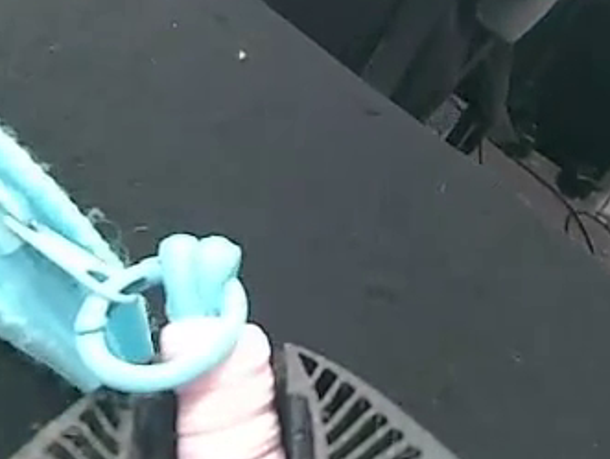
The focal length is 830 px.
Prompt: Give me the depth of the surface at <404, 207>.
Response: Looks like 41.1 cm.

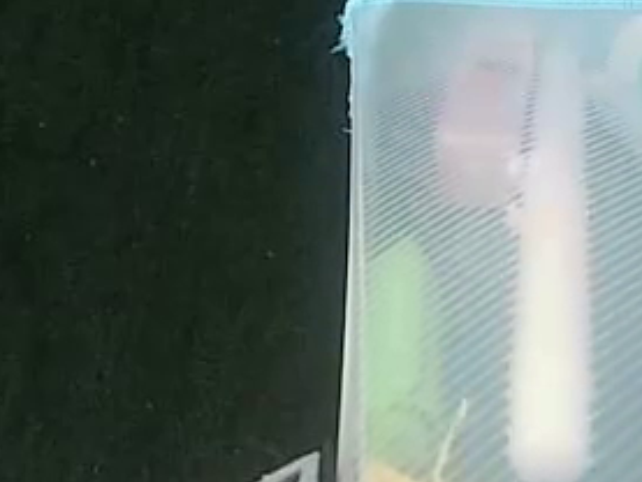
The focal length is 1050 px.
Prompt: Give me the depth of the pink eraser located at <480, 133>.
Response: Looks like 24.1 cm.

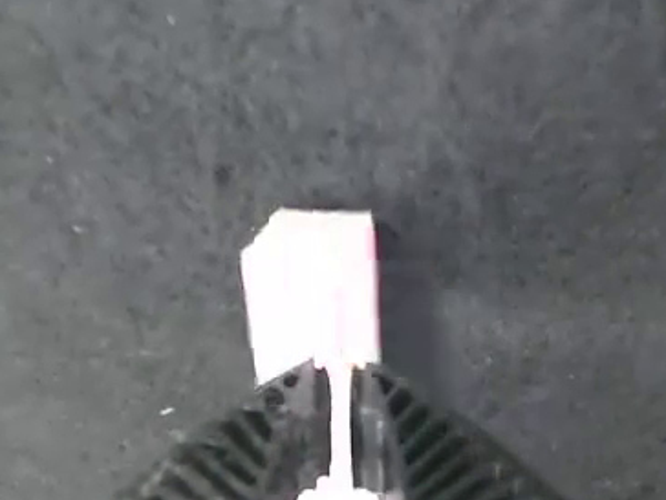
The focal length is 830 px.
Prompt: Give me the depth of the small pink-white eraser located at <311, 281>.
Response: Looks like 13.1 cm.

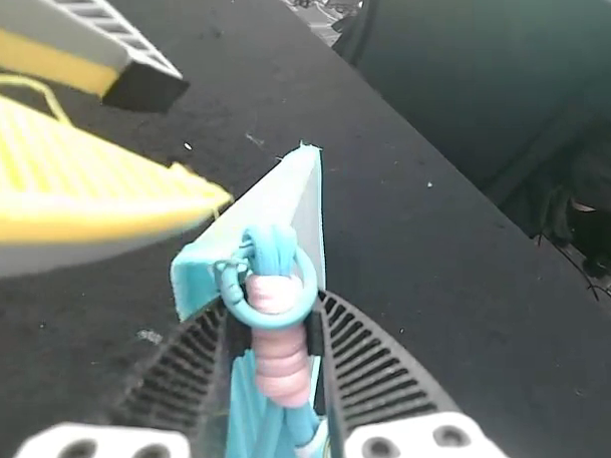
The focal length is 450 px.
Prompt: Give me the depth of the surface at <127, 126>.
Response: Looks like 37.8 cm.

